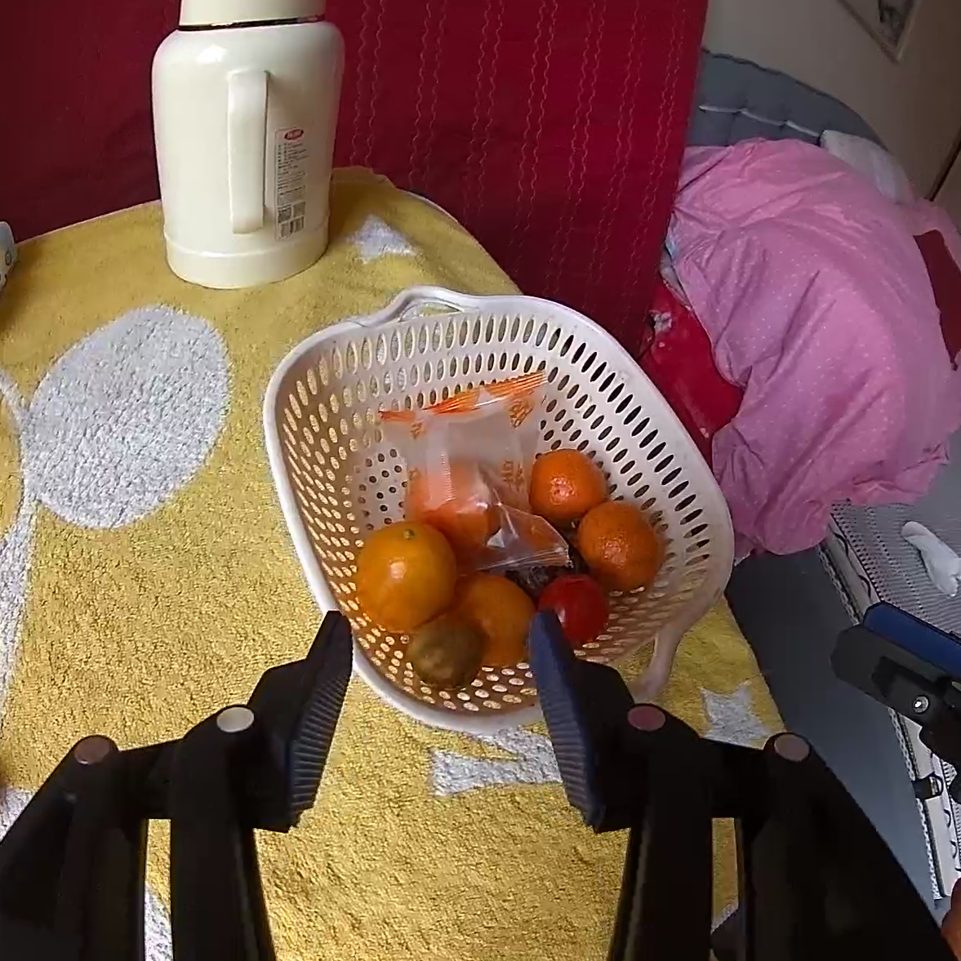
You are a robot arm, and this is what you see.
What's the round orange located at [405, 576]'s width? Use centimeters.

approx. 3.7 cm

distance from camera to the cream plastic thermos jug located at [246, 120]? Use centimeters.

approx. 18.2 cm

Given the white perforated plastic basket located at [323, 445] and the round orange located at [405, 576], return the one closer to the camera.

the round orange

